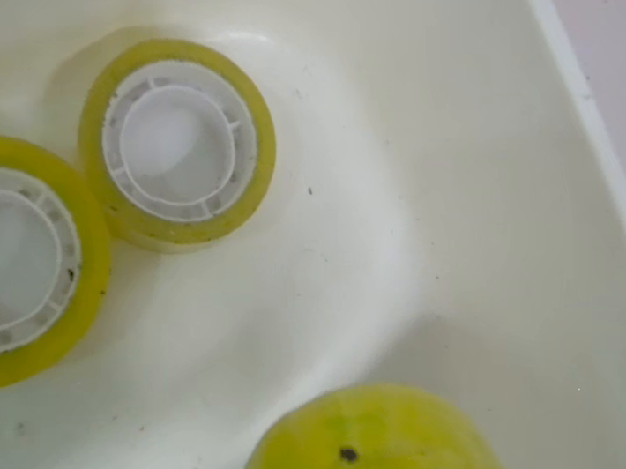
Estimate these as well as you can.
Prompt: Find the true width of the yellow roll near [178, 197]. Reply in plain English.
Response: 4.8 centimetres or so.

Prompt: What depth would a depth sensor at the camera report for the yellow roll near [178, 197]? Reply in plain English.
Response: The depth is 15.0 centimetres.

